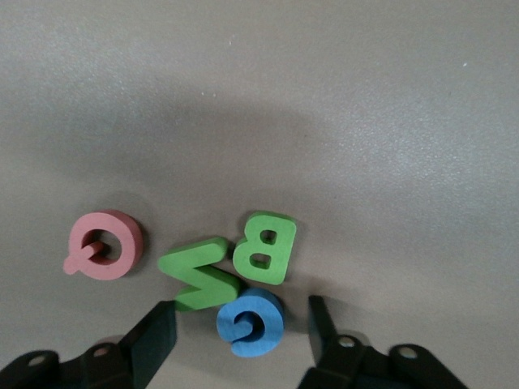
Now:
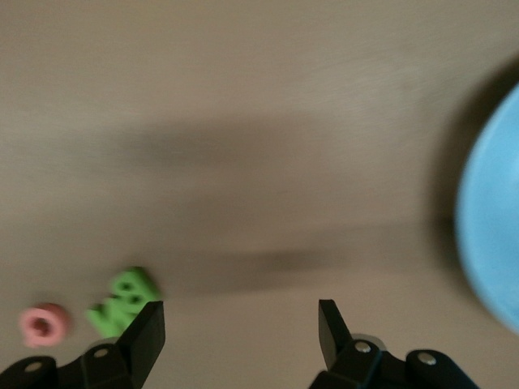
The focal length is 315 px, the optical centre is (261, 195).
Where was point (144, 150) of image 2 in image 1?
[418, 41]
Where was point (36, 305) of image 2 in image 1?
[106, 209]
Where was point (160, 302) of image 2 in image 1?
on the gripper
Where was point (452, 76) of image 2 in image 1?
out of view
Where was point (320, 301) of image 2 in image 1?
on the gripper
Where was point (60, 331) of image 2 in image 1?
[130, 266]
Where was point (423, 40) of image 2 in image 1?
out of view
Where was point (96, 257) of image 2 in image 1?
[248, 173]
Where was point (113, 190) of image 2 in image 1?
[335, 80]
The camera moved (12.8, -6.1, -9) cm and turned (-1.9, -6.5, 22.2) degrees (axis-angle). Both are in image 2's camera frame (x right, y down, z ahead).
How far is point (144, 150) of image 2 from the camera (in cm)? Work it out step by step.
Match in image 1: (418, 41)
Lens distortion: small
Corrected for the turn = (418, 41) rotated by (1.9, 6.5, -22.2) degrees = (389, -40)
Disparity in x = 389 - 144 = 245 px
Pixels from centre = 389 - 261 = 128 px
Depth = (focal length · move right - pixels from centre · move ahead) / disparity = (315 · 12.8 - 128 · (-9)) / 245 = (4032 - (-1152)) / 245 = 5184 / 245 = 21.2 cm
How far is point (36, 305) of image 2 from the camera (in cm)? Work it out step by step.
Match in image 1: (106, 209)
Lens distortion: small
Corrected for the turn = (106, 209) rotated by (1.9, 6.5, -22.2) degrees = (162, 246)
Disparity in x = 162 - 36 = 126 px
Pixels from centre = 162 - 261 = -99 px
Depth = (focal length · move right - pixels from centre · move ahead) / disparity = (315 · 12.8 - (-99) · (-9)) / 126 = (4032 - 891) / 126 = 3141 / 126 = 24.9 cm
